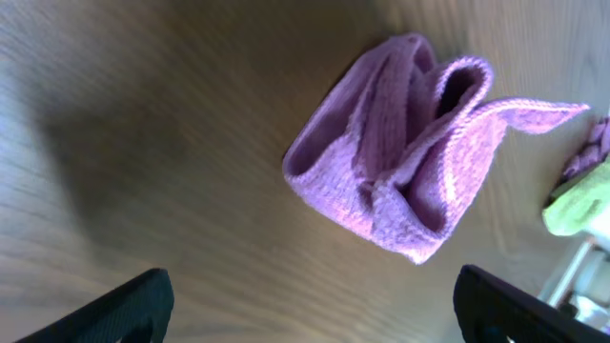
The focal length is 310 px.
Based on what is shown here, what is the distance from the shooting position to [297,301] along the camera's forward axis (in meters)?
0.213

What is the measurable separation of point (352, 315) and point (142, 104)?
236mm

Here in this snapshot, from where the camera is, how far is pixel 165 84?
0.115m

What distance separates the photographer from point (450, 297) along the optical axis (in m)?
0.089

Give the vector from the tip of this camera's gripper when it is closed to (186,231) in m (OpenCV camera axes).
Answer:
(-0.055, -0.007, 0.047)

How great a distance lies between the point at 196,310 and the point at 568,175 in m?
0.603

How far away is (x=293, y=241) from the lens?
0.187 m

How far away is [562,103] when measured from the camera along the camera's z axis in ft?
1.271

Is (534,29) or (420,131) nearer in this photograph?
(420,131)

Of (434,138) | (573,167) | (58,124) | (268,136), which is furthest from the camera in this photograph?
(573,167)

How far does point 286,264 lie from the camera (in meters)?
0.192

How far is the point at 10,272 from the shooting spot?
0.354 feet

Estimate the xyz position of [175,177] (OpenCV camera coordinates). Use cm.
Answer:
(-5.5, 0.2, 13.0)

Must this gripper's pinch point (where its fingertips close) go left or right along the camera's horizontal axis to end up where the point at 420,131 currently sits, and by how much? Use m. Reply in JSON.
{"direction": "right", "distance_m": 0.051}

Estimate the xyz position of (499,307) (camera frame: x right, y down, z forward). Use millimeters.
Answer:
(42, 29, 66)

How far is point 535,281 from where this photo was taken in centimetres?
75.0

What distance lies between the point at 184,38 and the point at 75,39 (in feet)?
0.109

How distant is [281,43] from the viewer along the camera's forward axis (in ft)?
0.446

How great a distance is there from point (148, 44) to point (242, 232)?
0.096m

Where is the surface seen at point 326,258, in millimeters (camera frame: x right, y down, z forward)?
(13, 60, 214)

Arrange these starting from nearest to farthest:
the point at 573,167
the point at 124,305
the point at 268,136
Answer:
the point at 124,305, the point at 268,136, the point at 573,167

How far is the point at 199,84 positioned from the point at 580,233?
1.370m

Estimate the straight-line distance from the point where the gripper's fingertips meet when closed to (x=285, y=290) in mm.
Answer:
114

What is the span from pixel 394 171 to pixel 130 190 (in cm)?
10.7

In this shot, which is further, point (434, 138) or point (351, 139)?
point (351, 139)

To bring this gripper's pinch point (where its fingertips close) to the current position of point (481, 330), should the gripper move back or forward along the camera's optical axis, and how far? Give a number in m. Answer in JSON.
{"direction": "back", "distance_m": 0.023}

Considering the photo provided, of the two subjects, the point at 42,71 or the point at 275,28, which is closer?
the point at 42,71
